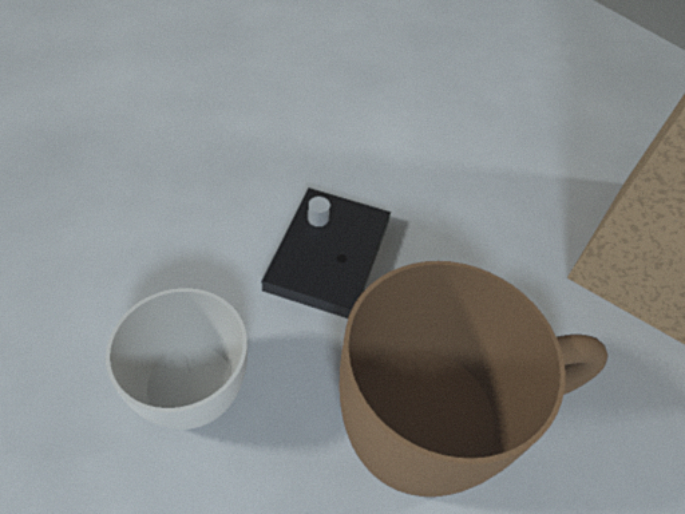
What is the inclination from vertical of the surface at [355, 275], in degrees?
90 degrees
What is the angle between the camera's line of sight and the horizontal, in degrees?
54 degrees
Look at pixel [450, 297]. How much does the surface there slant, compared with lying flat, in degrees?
88 degrees
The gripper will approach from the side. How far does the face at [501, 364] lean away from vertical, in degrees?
7 degrees
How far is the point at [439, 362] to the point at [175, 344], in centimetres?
11.0 cm
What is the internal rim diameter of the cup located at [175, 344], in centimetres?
4.6 cm
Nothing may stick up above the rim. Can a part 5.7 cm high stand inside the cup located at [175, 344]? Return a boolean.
false
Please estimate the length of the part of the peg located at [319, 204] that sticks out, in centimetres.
1.0 cm
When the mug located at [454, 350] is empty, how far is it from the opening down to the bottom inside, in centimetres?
5.6 cm
